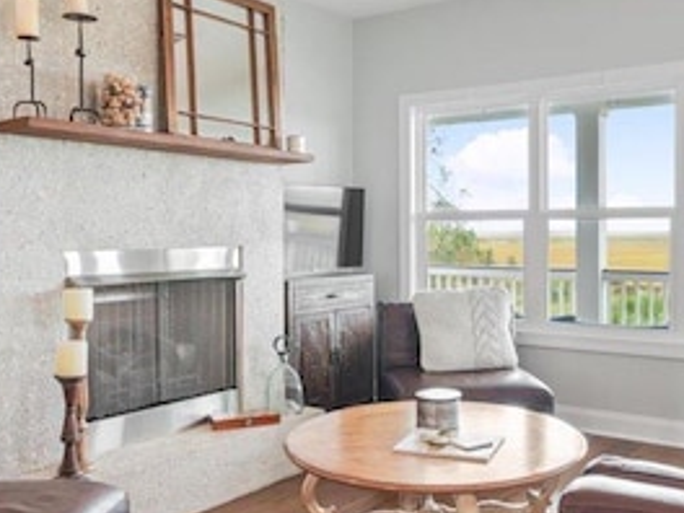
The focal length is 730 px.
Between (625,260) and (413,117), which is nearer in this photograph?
(625,260)

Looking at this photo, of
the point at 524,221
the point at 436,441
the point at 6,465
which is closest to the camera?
the point at 436,441

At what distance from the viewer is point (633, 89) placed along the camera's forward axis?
4.05 meters

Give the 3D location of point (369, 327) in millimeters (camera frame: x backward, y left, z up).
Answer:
(-4619, -196, -448)

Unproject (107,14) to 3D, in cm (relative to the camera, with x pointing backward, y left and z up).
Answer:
(-325, 99, 105)

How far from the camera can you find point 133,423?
10.9ft

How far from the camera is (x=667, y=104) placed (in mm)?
4008

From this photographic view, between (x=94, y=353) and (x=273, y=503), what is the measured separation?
40.5 inches

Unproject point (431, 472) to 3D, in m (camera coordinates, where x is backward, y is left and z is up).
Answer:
(-2.15, -0.27, -0.64)

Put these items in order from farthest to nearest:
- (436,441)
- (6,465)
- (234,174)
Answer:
(234,174)
(6,465)
(436,441)

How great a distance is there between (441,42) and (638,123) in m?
1.44

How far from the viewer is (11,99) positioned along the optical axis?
291cm

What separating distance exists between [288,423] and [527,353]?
171 centimetres

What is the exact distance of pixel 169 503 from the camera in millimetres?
3173

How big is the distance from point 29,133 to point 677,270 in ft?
10.9

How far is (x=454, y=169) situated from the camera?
4945mm

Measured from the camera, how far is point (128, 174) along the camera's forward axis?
3.30 meters

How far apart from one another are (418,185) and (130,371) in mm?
2458

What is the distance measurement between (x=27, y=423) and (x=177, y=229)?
1.04m

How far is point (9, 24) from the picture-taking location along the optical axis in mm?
2900

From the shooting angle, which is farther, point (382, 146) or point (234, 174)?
point (382, 146)

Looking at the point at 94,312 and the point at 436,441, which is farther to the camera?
the point at 94,312

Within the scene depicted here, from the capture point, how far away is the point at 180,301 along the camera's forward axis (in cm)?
358
